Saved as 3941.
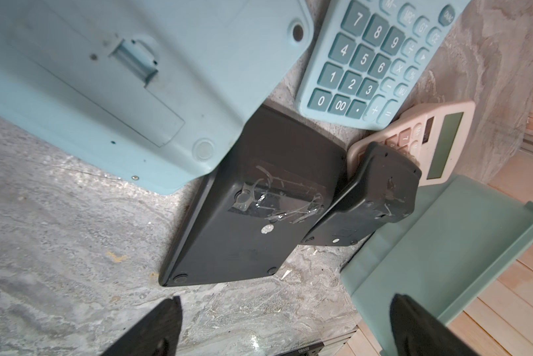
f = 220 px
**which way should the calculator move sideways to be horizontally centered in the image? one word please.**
Left

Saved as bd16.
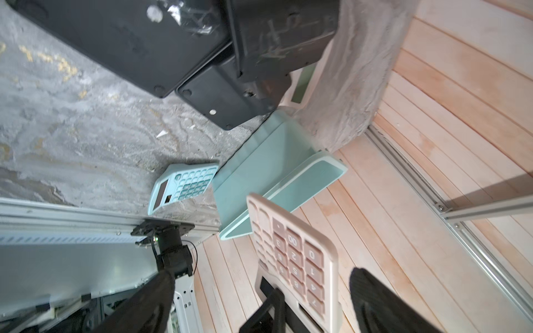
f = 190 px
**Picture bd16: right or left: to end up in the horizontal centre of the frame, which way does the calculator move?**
Right

